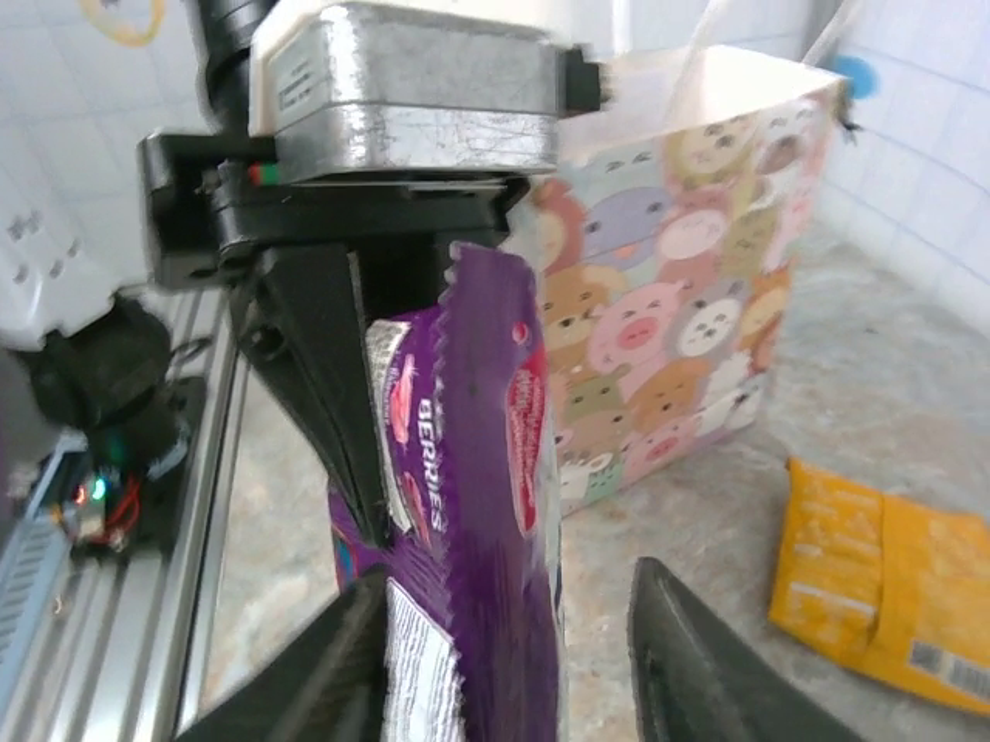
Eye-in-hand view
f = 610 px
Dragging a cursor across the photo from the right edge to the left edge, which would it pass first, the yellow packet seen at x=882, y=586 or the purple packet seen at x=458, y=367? The yellow packet
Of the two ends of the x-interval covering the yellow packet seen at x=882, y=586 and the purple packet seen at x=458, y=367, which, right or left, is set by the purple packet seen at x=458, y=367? Left
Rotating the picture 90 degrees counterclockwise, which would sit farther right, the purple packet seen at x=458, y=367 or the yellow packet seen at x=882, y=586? The yellow packet
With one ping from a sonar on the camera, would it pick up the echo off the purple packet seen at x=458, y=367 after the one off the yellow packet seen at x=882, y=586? No
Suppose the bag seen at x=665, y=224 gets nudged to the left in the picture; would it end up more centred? Yes
